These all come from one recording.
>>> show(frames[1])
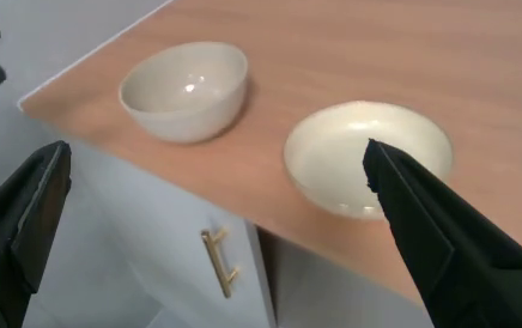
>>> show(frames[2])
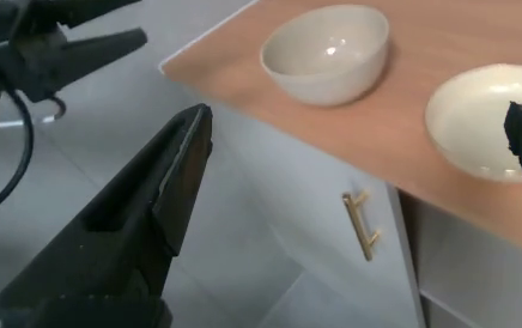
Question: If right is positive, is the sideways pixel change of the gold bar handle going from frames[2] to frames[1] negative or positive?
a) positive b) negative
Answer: b)

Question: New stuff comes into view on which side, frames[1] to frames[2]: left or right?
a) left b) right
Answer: a)

